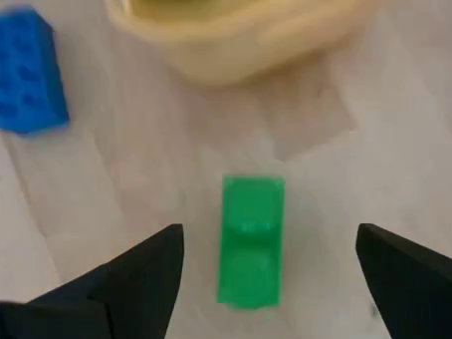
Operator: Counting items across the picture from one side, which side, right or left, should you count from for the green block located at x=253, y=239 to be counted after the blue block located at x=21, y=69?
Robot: left
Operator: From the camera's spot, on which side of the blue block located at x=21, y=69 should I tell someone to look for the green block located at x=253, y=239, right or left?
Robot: right
